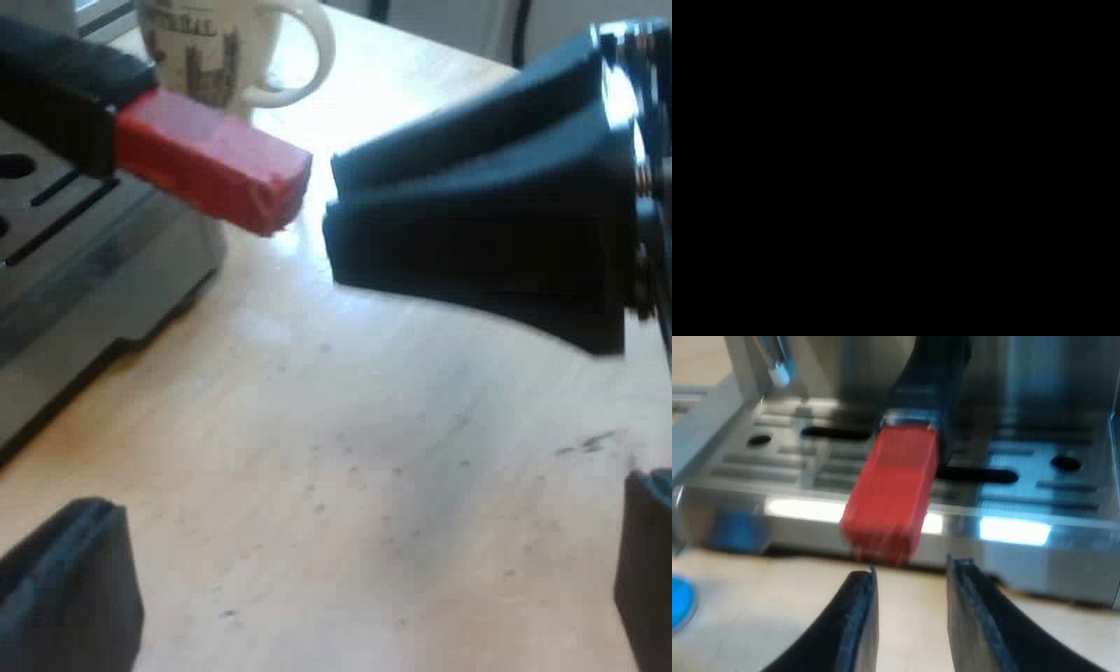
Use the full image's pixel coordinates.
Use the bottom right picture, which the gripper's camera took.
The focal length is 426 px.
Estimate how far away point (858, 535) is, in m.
0.124
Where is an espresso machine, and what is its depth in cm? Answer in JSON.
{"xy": [1064, 511], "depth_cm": 24.6}
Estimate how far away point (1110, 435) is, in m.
0.291
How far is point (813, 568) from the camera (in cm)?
30.6
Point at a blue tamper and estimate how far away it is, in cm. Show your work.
Location: (679, 598)
Endpoints: (684, 578), (684, 625)
Apparent size = 625 - 578 = 47 px
True size ≈ 3.2 cm
Distance = focal length * true size / apparent size = 426 * 3.2 / 47 = 29.0 cm
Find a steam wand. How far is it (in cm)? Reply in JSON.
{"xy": [777, 364], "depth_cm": 33.9}
